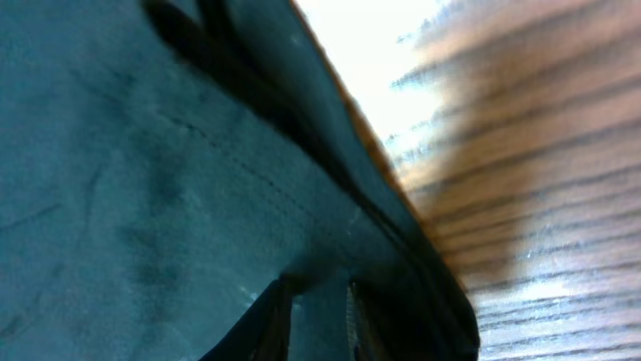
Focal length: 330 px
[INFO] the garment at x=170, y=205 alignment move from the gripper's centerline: Left 4.8 centimetres and up 1.9 centimetres
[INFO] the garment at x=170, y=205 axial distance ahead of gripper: 2.1 centimetres
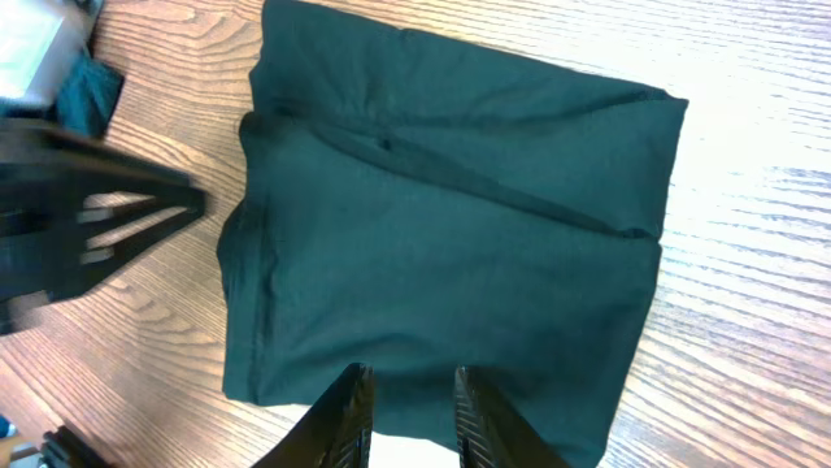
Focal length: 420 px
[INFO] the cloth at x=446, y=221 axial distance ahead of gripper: 19.9 centimetres
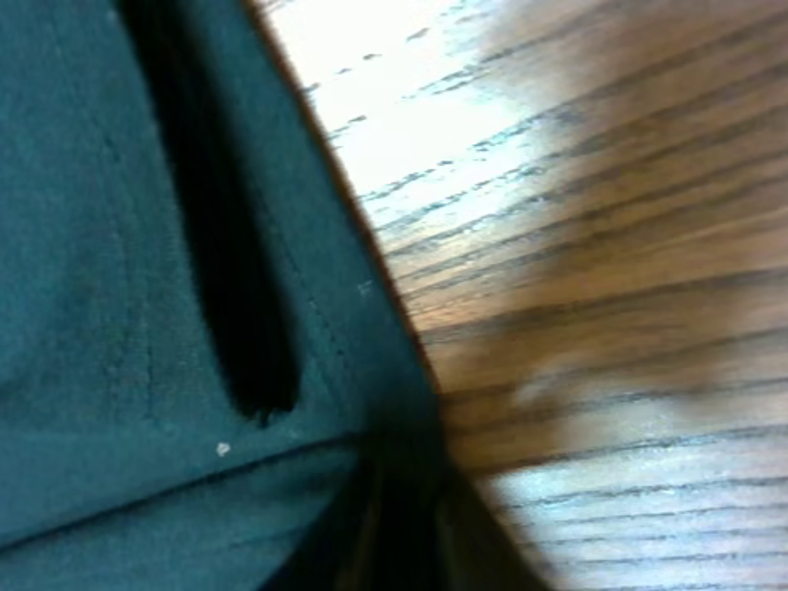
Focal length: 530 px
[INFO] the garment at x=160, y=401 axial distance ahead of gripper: 1.3 centimetres
